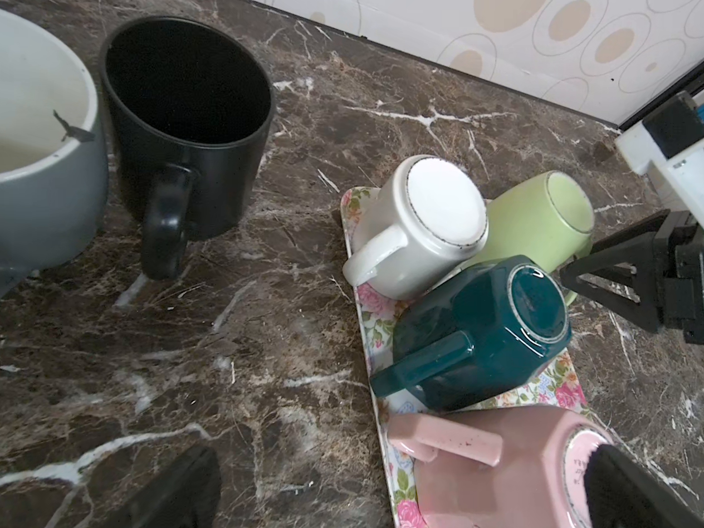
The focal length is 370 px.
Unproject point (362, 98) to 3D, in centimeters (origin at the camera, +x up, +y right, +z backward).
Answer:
(16.4, 1.3, -39.4)

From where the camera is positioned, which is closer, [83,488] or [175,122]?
[83,488]

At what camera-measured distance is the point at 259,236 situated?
11.43 inches

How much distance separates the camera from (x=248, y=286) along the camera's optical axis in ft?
0.895

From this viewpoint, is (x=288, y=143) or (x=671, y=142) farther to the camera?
(x=288, y=143)

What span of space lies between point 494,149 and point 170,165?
38.3cm

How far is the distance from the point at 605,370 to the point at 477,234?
25.4 cm

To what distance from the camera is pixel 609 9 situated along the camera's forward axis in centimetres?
47.3

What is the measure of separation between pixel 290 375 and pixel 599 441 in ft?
0.615

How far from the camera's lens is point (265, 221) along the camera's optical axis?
0.975ft

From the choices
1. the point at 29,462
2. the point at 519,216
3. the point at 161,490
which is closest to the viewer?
the point at 161,490

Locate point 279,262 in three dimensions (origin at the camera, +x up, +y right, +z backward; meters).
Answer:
(0.001, -0.051, -0.288)

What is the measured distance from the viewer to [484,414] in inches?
8.90

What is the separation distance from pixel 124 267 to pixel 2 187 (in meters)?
0.102

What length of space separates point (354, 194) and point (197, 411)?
0.610ft

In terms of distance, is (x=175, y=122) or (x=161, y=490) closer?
(x=161, y=490)

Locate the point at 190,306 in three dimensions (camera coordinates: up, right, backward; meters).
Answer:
(-0.025, -0.101, -0.255)

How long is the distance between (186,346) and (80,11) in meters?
0.257

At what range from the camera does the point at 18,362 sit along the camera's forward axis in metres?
0.216

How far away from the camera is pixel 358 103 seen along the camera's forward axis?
0.390 metres

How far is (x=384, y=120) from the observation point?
0.395 meters

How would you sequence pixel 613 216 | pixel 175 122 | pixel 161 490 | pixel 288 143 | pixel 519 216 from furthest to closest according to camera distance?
pixel 613 216 → pixel 288 143 → pixel 519 216 → pixel 175 122 → pixel 161 490

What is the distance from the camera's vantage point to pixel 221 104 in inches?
10.07
